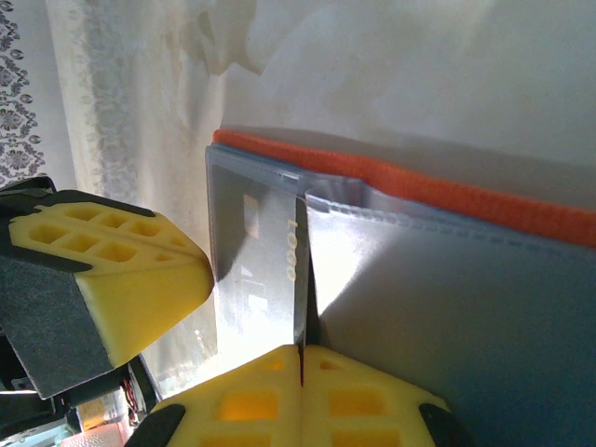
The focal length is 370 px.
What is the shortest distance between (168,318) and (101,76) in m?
0.237

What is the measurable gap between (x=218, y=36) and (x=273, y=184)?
0.063m

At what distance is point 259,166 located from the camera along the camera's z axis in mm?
96

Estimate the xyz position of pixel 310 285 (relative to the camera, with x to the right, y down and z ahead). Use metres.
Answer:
(0.003, 0.013, 0.085)

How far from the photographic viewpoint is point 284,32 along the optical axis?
0.091 m

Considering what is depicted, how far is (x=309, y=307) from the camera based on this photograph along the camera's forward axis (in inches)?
3.43

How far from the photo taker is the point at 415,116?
0.066 meters

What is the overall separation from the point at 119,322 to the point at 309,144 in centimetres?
7.8

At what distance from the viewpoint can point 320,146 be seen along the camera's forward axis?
0.088m

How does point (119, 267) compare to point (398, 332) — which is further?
point (119, 267)

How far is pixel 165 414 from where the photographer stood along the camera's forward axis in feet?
0.200

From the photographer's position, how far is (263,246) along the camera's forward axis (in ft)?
0.327

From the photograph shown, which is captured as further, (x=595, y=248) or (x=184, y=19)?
(x=184, y=19)

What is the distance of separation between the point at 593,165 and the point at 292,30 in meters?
0.070

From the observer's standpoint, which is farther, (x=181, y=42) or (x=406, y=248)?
(x=181, y=42)

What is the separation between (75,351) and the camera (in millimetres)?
113

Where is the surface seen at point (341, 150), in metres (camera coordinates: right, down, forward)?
(0.010, -0.017, 0.083)
